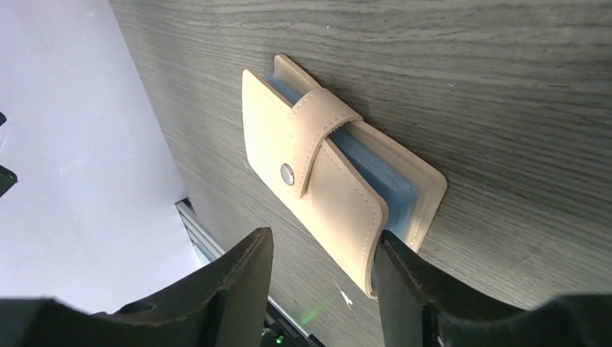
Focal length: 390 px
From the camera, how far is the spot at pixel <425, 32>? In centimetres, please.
roughly 11.6 cm
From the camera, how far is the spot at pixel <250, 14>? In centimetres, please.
roughly 19.4 cm
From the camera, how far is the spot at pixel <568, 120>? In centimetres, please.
roughly 9.3 cm
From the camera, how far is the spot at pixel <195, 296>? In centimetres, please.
roughly 8.2 cm
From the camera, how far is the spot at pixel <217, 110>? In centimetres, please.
roughly 29.0 cm
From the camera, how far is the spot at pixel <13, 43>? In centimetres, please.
roughly 43.9 cm
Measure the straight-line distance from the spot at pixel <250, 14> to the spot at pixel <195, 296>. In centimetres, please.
roughly 15.3 cm
